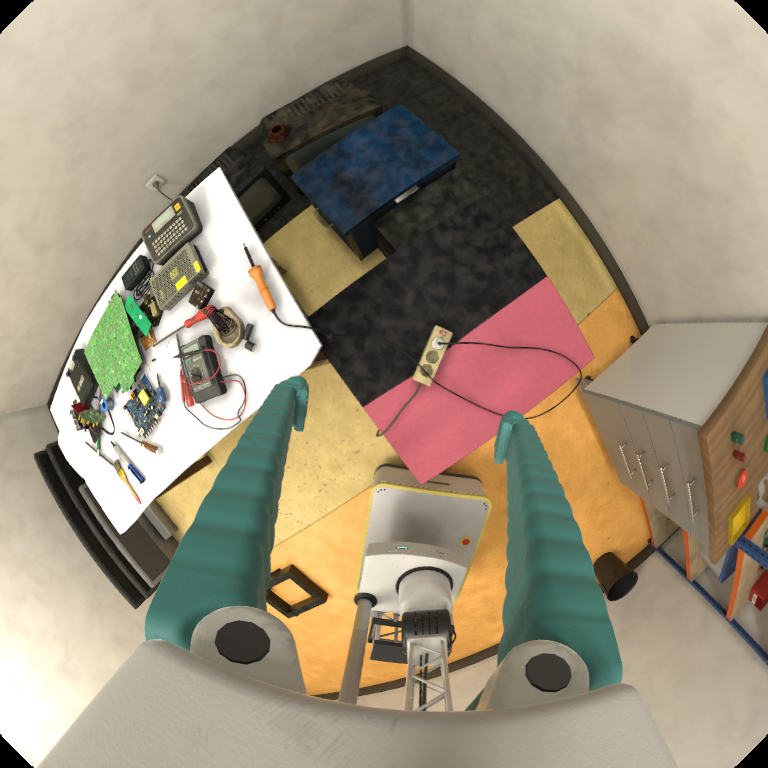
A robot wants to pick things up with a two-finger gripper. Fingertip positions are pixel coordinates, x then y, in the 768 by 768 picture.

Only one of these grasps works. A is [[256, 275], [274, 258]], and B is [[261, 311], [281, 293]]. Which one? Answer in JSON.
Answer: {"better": "B", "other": "finger_hits_object"}

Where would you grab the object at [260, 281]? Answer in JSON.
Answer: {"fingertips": [[260, 305], [277, 287]]}

